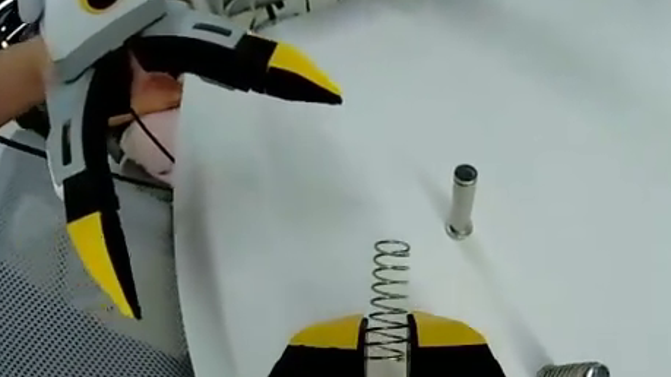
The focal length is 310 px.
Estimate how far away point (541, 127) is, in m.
0.227
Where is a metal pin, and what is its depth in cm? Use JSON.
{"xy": [459, 227], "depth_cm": 18.1}
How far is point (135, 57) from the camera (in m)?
0.137
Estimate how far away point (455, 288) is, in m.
0.168
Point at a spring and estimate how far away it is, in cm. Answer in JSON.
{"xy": [388, 332], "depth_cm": 11.8}
